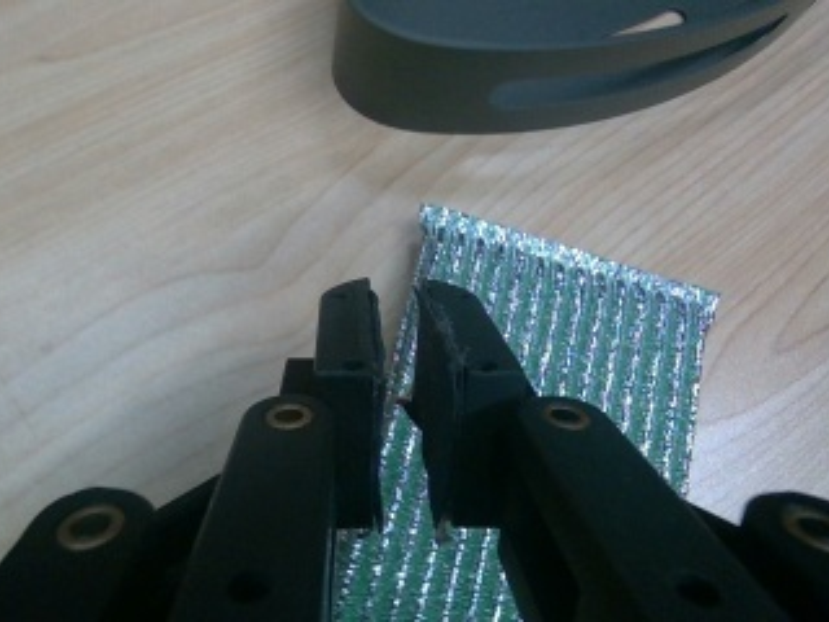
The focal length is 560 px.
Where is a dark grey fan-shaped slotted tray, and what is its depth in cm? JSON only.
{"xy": [519, 66], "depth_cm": 16.7}
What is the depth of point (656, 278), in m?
0.172
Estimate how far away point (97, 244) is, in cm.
17.7
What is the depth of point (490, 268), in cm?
17.0
